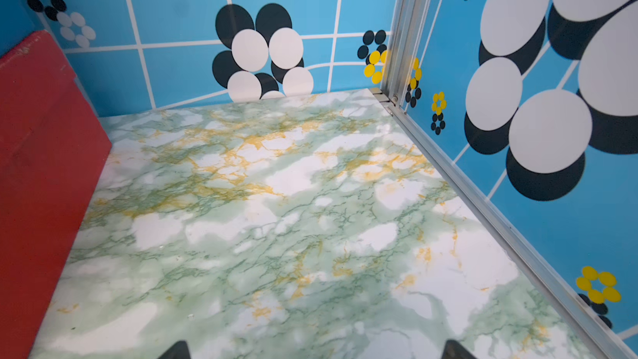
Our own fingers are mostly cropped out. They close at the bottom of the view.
<question>How far must the fingertips go to be at the red shoebox at (17, 145) (cm)? Leave out the unit.</question>
<answer>24.5</answer>
